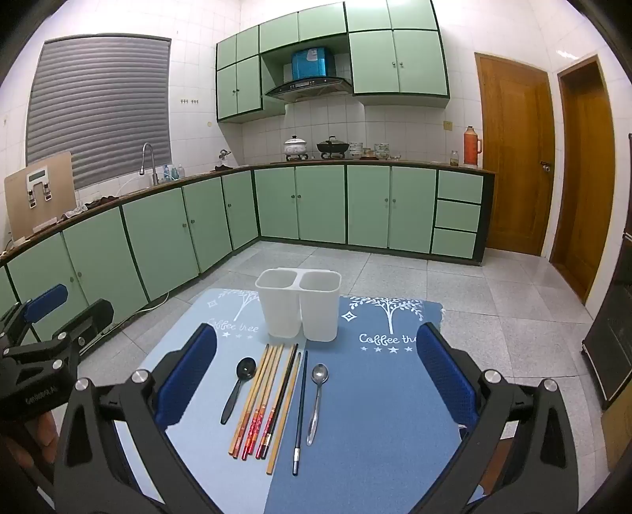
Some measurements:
how far away is the spot at pixel (268, 460) from the camera in this shot 0.24 m.
Identify whichever of the spot at pixel (270, 228) and the spot at pixel (416, 261) lies farther from the camera. The spot at pixel (270, 228).
For the spot at pixel (223, 91) and the spot at pixel (279, 442), which is farther from the camera? The spot at pixel (223, 91).
